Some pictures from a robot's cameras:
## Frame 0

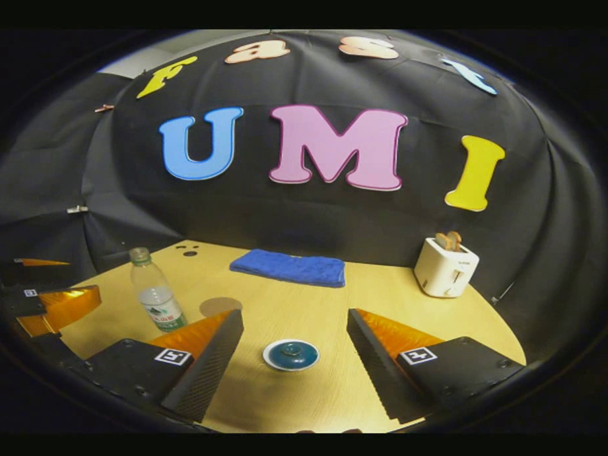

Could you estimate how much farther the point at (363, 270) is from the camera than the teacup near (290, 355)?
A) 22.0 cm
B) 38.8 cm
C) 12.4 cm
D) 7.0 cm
B

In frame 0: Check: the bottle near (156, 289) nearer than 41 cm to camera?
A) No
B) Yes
B

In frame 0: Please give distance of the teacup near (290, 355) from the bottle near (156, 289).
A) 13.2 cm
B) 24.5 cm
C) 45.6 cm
B

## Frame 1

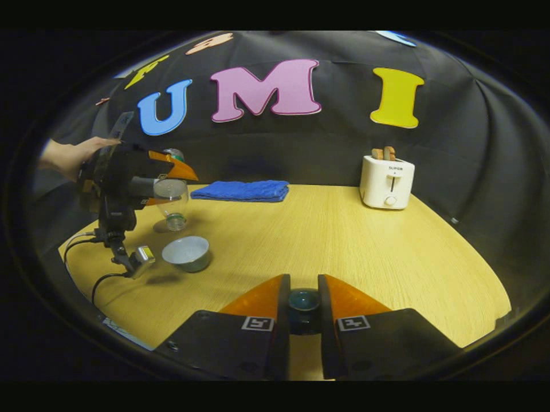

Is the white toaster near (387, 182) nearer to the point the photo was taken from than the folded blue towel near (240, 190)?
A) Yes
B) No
A

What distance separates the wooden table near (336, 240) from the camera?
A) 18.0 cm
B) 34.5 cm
B

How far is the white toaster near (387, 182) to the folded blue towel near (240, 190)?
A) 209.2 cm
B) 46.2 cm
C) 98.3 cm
B

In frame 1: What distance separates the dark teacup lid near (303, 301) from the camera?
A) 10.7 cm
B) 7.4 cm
A

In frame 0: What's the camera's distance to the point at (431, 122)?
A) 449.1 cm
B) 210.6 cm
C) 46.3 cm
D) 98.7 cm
C

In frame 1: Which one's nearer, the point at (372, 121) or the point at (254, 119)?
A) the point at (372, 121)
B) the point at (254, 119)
A

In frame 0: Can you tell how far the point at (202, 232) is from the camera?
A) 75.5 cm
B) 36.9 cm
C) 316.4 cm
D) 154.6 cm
A

